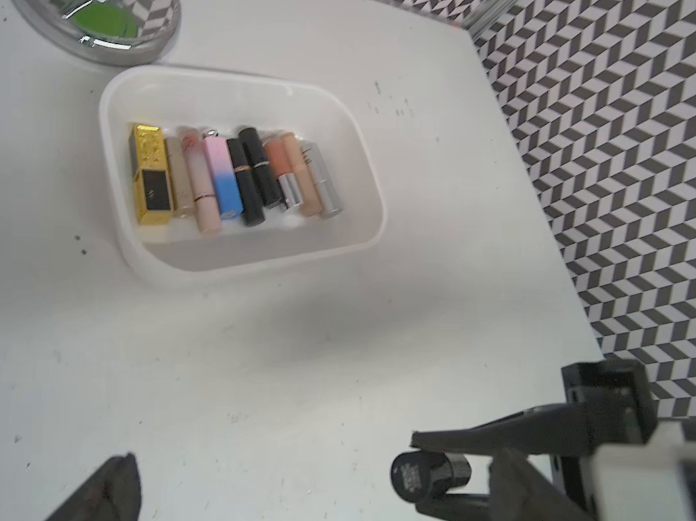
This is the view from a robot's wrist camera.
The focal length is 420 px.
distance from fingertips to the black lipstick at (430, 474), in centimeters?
The black lipstick at (430, 474) is 13.4 centimeters away.
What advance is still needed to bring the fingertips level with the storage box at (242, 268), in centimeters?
Looks like 24.3 centimeters.
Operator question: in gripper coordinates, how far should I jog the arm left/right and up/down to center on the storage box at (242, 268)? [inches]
It's 1.7 inches left and 4.3 inches down.
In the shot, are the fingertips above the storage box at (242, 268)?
No.
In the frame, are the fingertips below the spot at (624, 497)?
No.
